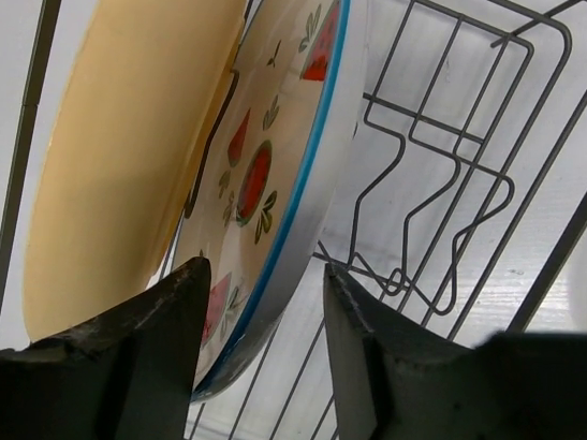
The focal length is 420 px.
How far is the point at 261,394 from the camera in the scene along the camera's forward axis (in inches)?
13.51

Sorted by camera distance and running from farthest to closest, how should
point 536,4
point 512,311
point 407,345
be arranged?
point 512,311
point 536,4
point 407,345

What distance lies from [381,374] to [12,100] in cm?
33.1

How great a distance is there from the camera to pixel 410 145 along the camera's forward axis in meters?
0.289

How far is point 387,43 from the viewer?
0.273 meters

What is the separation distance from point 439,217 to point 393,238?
1.39 inches

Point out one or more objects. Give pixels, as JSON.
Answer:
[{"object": "tan-yellow plate", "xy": [115, 155]}]

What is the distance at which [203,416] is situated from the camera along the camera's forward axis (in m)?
0.351

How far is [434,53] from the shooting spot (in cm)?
27.4

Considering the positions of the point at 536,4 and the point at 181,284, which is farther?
the point at 536,4

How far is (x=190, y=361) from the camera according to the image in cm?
12.2

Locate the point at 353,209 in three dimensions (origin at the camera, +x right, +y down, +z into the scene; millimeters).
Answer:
(42, -7, 301)

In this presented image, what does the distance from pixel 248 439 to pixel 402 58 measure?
1.054 ft

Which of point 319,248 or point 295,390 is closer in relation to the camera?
point 319,248

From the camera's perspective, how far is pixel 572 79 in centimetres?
27.5

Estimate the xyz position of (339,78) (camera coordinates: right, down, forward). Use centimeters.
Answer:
(1.1, -3.3, 10.0)

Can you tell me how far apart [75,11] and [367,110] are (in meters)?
0.206

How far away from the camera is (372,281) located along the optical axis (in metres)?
0.314
